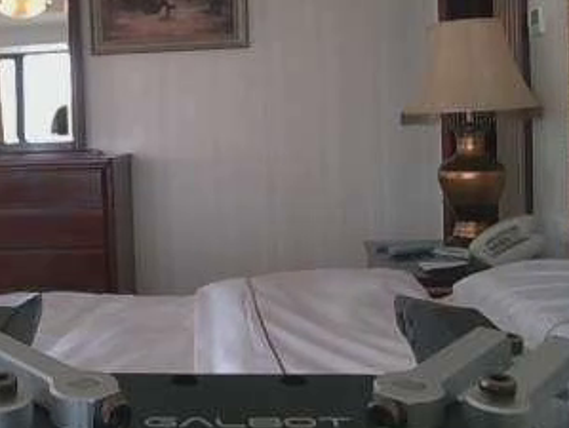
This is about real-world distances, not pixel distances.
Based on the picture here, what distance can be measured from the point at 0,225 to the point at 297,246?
144.6 cm

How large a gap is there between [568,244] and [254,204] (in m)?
1.758

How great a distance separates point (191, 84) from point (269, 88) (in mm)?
390

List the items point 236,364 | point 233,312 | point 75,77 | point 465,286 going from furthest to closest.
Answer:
1. point 75,77
2. point 465,286
3. point 233,312
4. point 236,364

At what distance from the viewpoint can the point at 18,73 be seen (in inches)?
142.18

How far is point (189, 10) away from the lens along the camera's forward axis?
11.903 feet

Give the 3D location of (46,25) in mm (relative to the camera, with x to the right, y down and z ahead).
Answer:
(-1196, -948, 3581)

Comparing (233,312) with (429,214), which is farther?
(429,214)

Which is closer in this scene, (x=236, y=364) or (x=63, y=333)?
(x=236, y=364)

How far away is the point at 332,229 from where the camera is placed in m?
3.800

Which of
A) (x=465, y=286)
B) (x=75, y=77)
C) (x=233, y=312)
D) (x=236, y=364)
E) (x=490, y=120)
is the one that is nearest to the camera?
(x=236, y=364)

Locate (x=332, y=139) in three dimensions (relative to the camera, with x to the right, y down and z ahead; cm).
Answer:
(22.8, -37.3, 374.7)

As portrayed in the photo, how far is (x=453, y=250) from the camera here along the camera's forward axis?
2.386 metres

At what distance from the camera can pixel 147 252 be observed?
148.69 inches

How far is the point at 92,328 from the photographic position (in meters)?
1.493

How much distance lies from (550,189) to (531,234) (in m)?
0.331

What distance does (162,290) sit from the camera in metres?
3.784

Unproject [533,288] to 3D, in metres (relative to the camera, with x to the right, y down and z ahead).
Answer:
(0.494, 0.144, 1.594)

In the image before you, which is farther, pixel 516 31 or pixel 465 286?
pixel 516 31

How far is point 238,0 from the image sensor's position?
11.922ft

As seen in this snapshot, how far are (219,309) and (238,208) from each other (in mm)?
2287

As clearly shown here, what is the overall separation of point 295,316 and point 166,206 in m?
2.488

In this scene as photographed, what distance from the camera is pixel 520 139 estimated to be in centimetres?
264.7
